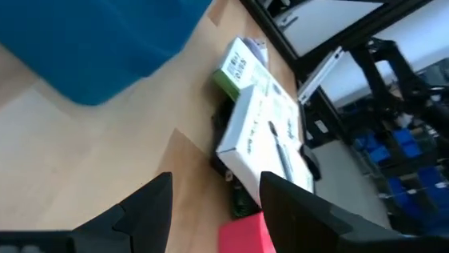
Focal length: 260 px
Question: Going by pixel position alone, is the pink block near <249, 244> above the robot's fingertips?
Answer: No.

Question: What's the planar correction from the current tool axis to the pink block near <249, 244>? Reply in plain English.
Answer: Move 0.025 meters right and 0.068 meters down.

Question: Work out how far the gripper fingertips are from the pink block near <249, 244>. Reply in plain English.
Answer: Distance from the fingertips to the pink block near <249, 244>: 0.082 meters.

